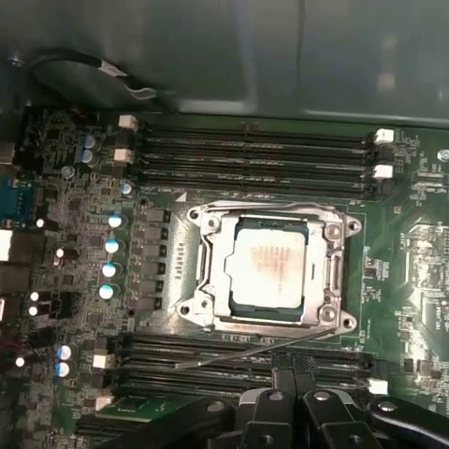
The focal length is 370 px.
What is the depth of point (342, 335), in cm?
21.4
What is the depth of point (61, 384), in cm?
21.5
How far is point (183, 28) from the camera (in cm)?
15.4
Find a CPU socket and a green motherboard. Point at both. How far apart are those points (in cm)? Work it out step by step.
CPU socket: at (272, 257), depth ≈ 21.2 cm
Green motherboard: at (430, 280), depth ≈ 21.5 cm
Offset in the image plane ≈ 9.3 cm
Depth offset = 21.5 - 21.2 = 0.3 cm
Distance = √(offset in the image plane² + depth offset²) = √(9.3² + 0.3²) = 9.3 cm
